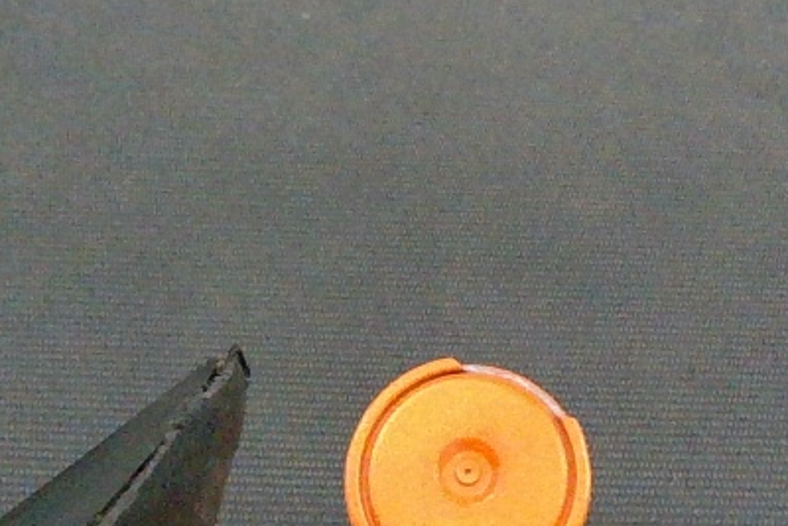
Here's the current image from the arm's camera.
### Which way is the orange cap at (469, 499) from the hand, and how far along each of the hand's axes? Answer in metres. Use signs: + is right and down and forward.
-0.010, 0.047, 0.020

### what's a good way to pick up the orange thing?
grip it gently by its outer rim

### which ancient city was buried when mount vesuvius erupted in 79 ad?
pompeii was buried by that eruption.

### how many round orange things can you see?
there's just one.

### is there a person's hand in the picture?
no, no hand in view

